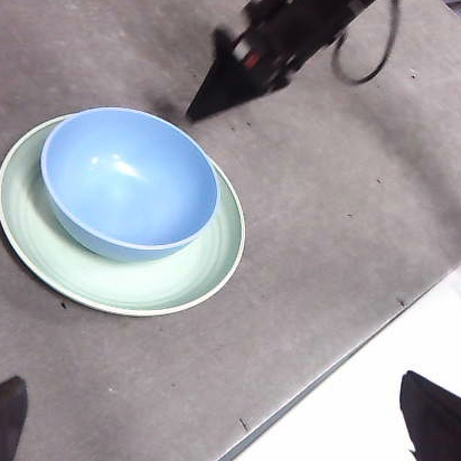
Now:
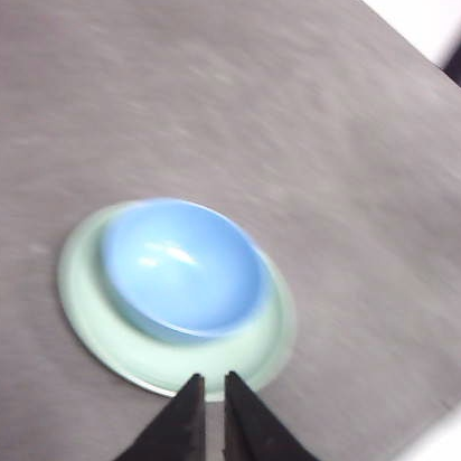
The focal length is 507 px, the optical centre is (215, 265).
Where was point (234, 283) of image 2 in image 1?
[185, 196]
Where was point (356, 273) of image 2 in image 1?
[314, 179]
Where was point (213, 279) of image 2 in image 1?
[162, 192]
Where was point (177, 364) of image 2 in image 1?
[129, 282]
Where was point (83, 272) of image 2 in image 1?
[20, 192]
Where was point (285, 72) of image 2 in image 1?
out of view
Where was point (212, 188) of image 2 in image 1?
[158, 95]
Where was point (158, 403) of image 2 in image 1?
[112, 322]
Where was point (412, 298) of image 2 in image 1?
[372, 201]
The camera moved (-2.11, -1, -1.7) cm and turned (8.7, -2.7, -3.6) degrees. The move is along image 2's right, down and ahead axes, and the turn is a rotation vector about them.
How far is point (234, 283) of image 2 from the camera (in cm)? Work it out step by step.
Match in image 1: (185, 196)
Lens distortion: small
Corrected for the turn = (185, 196) rotated by (-8.7, 2.7, 3.6) degrees = (211, 272)
Parallax in x = 211 - 234 = -23 px
Pixels from centre = 211 - 215 = -4 px
Depth = (focal length × move right - pixels from centre × move ahead) / parallax = (507 × (-2.11) - (-4) × (-1.7)) / (-23) = (-1069.77 - 6.8) / (-23) = -1076.57 / (-23) = 46.8 cm
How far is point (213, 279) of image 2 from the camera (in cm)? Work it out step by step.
Match in image 1: (162, 192)
Lens distortion: small
Corrected for the turn = (162, 192) rotated by (-8.7, 2.7, 3.6) degrees = (189, 267)
Parallax in x = 189 - 213 = -24 px
Pixels from centre = 189 - 215 = -26 px
Depth = (focal length × move right - pixels from centre × move ahead) / parallax = (507 × (-2.11) - (-26) × (-1.7)) / (-24) = (-1069.77 - 44.2) / (-24) = -1113.97 / (-24) = 46.4 cm
